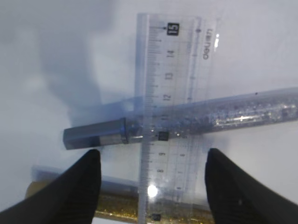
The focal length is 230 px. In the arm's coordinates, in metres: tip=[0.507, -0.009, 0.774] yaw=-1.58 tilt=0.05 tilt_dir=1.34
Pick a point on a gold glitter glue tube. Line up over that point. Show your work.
Gold glitter glue tube: at (115, 207)
Spot straight below the gripper: (153, 158)
Offset right in the image ~ -0.021 m
Offset up in the image ~ -0.029 m
Image right, in the arm's axes = (cos(yaw), sin(yaw)) = (cos(-1.58), sin(-1.58)) = (-0.009, -1.000)
Image up, in the arm's axes = (-sin(yaw), cos(yaw)) = (1.000, -0.009)
Move = offset right * image right + offset up * image up = -0.021 * (-0.009, -1.000) + (-0.029) * (1.000, -0.009) = (-0.029, 0.021) m
Target = tip + move = (0.507, -0.009) + (-0.029, 0.021) = (0.478, 0.012) m
Distance to move = sqrt((-0.029)**2 + 0.021**2) = 0.036 m
Already lined up (within 0.02 m)? 0.036 >= 0.02, so no
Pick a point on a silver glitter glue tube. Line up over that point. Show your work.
Silver glitter glue tube: at (233, 112)
Spot straight below the gripper: (153, 158)
Offset right in the image ~ 0.039 m
Offset up in the image ~ 0.029 m
Image right, in the arm's axes = (cos(yaw), sin(yaw)) = (cos(-1.58), sin(-1.58)) = (-0.009, -1.000)
Image up, in the arm's axes = (-sin(yaw), cos(yaw)) = (1.000, -0.009)
Move = offset right * image right + offset up * image up = 0.039 * (-0.009, -1.000) + 0.029 * (1.000, -0.009) = (0.029, -0.039) m
Target = tip + move = (0.507, -0.009) + (0.029, -0.039) = (0.536, -0.048) m
Distance to move = sqrt(0.029**2 + (-0.039)**2) = 0.049 m
Already lined up (within 0.02 m)? 0.049 >= 0.02, so no
